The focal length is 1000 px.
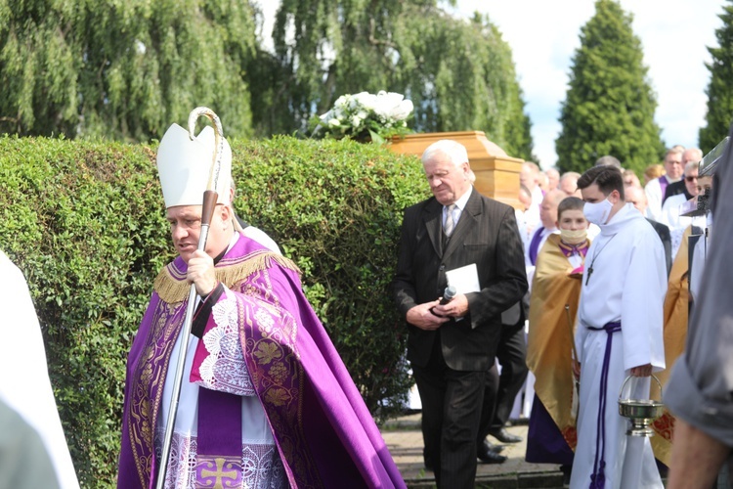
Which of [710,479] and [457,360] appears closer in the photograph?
[710,479]

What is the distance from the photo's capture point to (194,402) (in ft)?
13.2

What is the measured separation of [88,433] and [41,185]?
1351mm

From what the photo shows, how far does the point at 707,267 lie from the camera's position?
174 centimetres

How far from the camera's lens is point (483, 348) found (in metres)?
5.96

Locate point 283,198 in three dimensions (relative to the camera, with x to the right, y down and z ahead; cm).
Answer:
(-49, -28, 591)

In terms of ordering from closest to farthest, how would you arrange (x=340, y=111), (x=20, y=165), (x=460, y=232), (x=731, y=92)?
(x=20, y=165) → (x=460, y=232) → (x=340, y=111) → (x=731, y=92)

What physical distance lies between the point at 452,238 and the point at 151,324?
2.28 m

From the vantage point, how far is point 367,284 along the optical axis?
20.1ft

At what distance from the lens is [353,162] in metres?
6.10

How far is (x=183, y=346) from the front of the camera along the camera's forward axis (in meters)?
3.85

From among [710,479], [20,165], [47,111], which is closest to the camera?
[710,479]

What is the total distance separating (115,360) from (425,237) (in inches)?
77.0

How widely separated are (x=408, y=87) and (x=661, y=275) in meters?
17.6

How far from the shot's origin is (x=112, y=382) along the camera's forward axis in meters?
5.42

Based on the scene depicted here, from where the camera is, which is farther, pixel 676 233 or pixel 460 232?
pixel 676 233

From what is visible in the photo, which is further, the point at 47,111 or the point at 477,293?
the point at 47,111

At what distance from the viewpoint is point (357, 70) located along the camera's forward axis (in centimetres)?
2209

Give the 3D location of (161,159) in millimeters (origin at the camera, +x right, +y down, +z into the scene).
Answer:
(-931, -384, 4531)

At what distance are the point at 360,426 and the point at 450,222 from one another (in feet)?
7.41

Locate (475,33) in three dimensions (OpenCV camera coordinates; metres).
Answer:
(2.56, -4.95, 23.41)

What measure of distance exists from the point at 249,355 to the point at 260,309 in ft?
0.63

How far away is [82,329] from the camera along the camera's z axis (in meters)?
5.30
